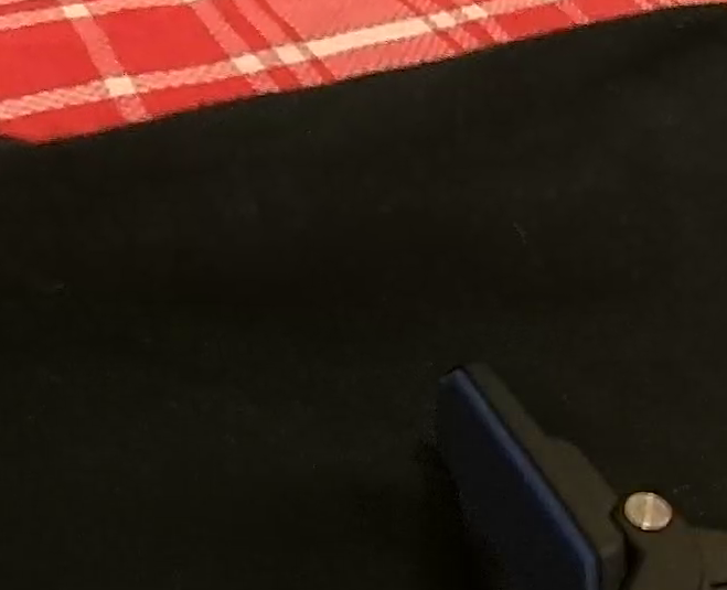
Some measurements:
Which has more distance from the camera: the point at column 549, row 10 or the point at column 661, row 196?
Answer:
The point at column 549, row 10
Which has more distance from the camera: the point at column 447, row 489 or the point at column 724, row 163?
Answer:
The point at column 724, row 163
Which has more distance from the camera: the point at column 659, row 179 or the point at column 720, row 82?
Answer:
The point at column 720, row 82
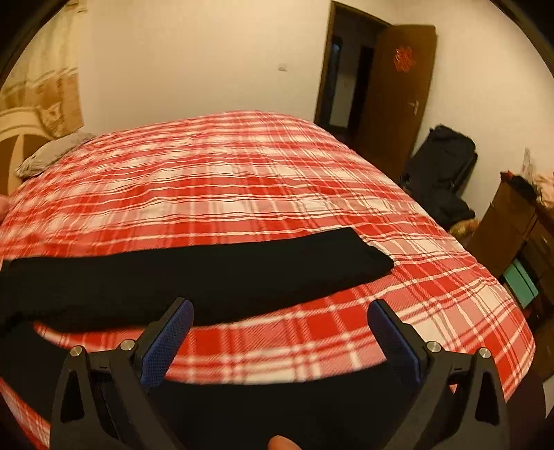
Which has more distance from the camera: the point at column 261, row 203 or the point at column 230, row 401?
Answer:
The point at column 261, row 203
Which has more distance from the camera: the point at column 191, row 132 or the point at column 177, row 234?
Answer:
The point at column 191, row 132
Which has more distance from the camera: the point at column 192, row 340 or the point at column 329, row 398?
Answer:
The point at column 192, row 340
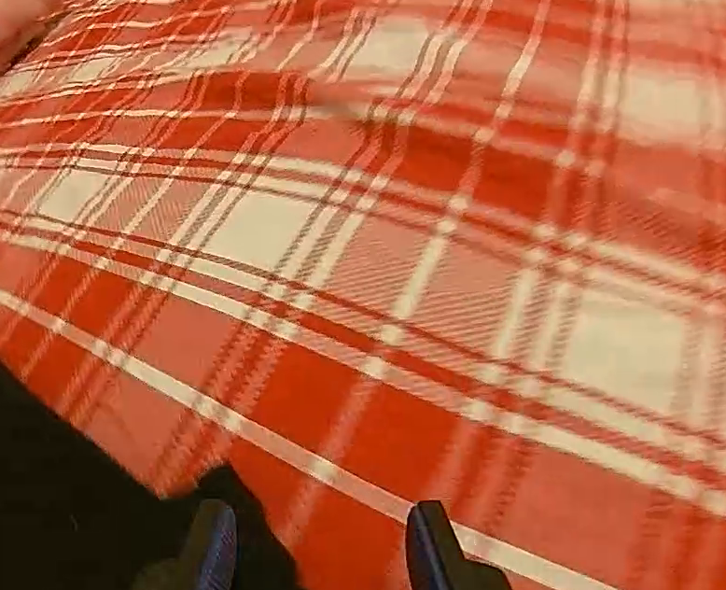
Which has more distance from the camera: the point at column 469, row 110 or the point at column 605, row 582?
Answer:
The point at column 469, row 110
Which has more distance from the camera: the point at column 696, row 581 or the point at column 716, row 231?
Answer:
The point at column 716, row 231
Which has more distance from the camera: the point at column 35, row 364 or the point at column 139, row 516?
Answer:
The point at column 35, row 364
